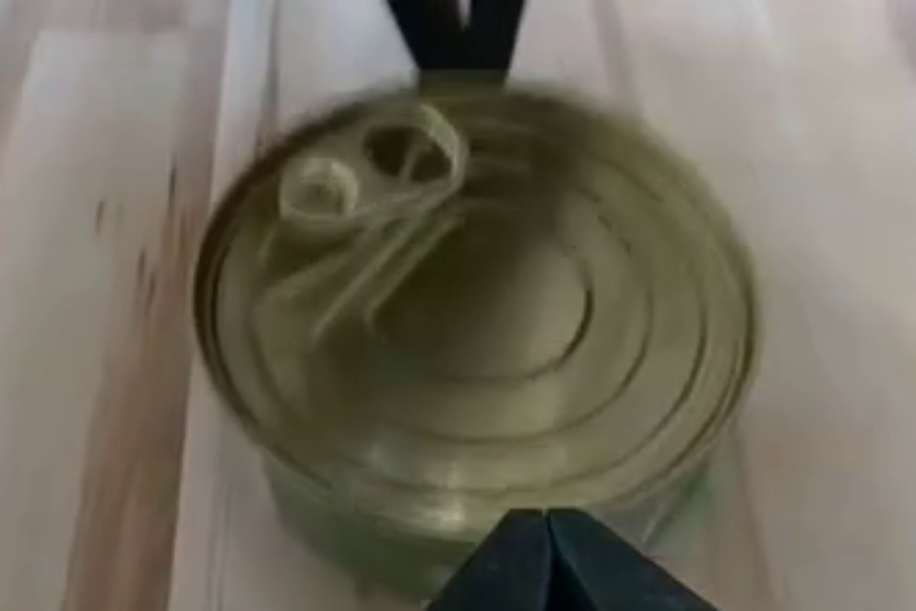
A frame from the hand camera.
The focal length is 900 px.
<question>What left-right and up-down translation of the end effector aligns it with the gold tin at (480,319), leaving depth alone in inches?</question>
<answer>left 0.3 / up 0.6</answer>
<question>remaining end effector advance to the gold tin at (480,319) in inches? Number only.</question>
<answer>2.1</answer>
